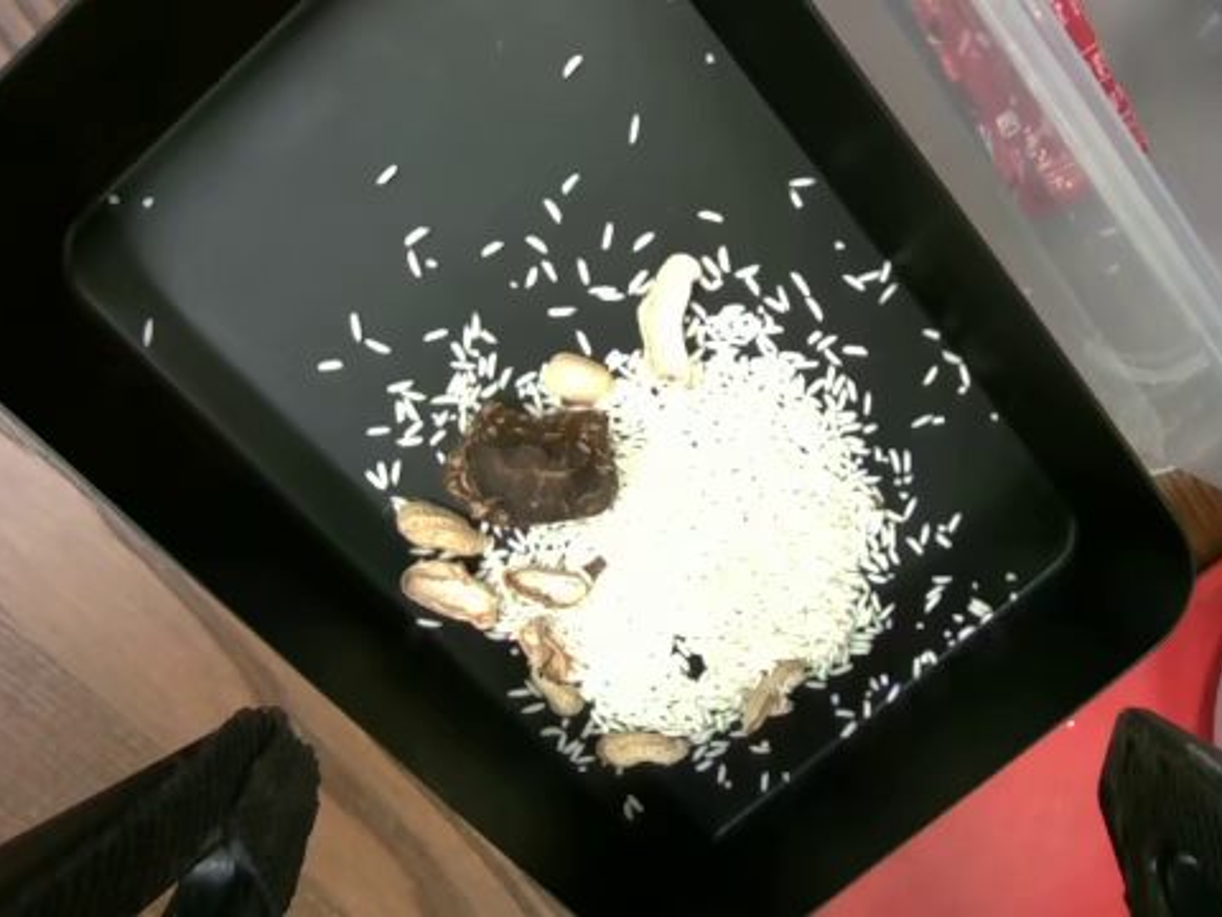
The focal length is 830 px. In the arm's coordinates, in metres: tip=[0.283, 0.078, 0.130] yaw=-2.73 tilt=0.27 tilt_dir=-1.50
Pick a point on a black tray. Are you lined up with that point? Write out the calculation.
Black tray: at (202, 421)
Spot straight below the gripper: (660, 482)
Gap right in the image ≈ -0.120 m
Gap up in the image ≈ 0.017 m
Image right, in the arm's axes = (cos(yaw), sin(yaw)) = (cos(-2.73), sin(-2.73)) = (-0.916, -0.400)
Image up, in the arm's axes = (-sin(yaw), cos(yaw)) = (0.400, -0.916)
Move = gap right × image right + gap up × image up = -0.120 × (-0.916, -0.400) + 0.017 × (0.400, -0.916) = (0.117, 0.032) m
Goal = tip + move = (0.283, 0.078) + (0.117, 0.032) = (0.400, 0.110) m
Distance to move = √(0.117² + 0.032²) = 0.121 m
Lined up (within 0.02 m)? 0.121 ≥ 0.02, so no
